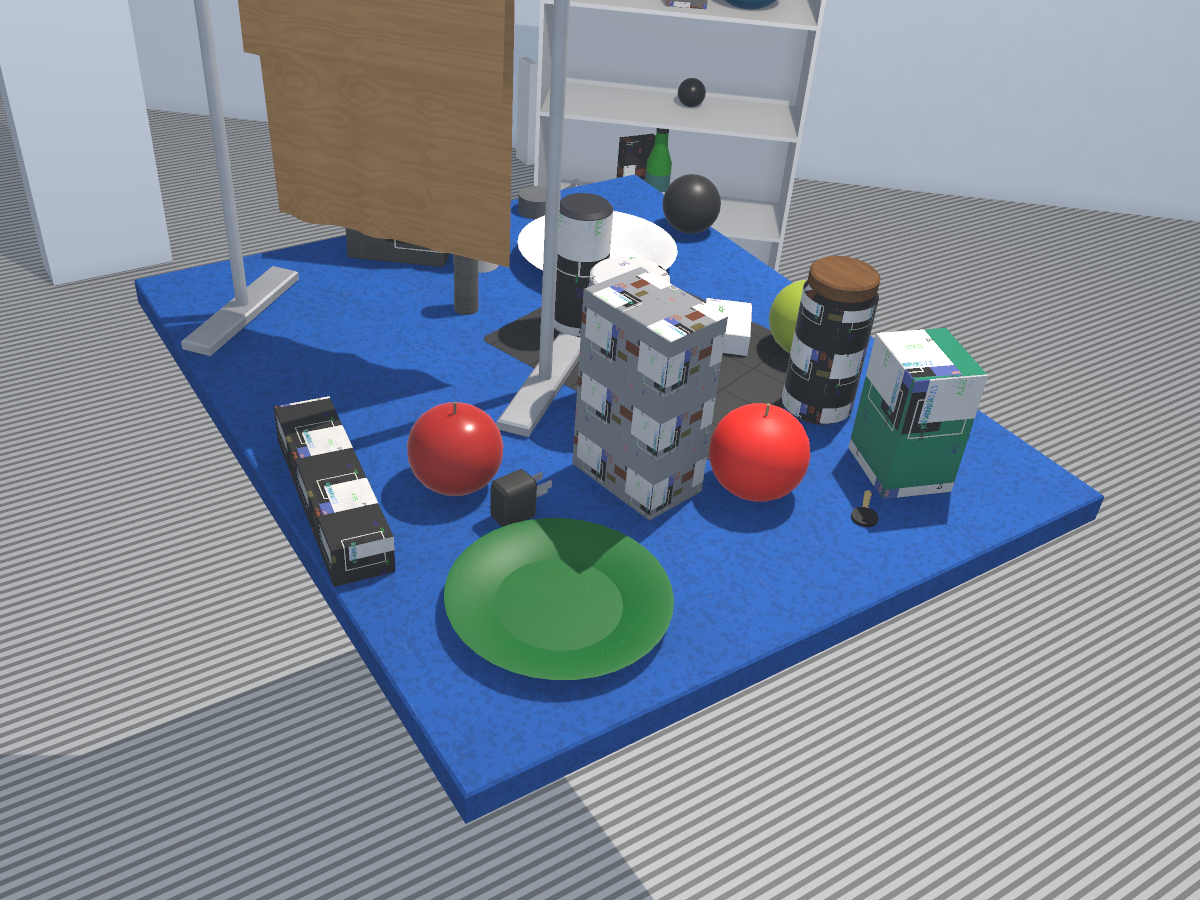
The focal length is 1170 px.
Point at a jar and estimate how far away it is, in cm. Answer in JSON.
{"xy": [831, 339], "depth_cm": 100.6}
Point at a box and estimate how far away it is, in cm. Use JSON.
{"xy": [334, 492], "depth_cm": 89.0}
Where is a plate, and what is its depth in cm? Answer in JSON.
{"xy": [558, 599], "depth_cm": 86.0}
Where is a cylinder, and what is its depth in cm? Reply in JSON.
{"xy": [465, 285], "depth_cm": 115.9}
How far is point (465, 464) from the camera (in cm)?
91.0
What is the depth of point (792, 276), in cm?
323.6
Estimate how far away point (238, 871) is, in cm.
168.8
